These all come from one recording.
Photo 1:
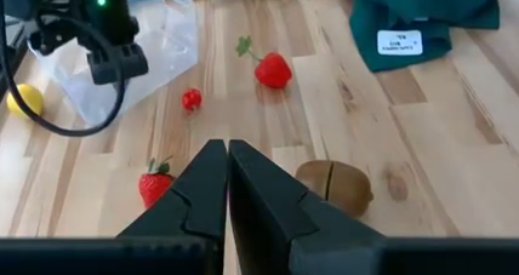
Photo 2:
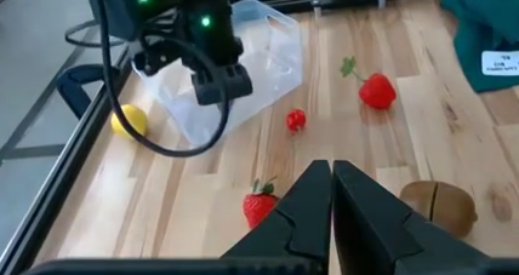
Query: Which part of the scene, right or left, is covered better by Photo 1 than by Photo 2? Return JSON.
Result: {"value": "right"}
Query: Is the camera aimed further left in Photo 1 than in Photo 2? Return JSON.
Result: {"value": "no"}
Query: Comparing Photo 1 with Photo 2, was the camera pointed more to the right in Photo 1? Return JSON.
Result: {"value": "yes"}
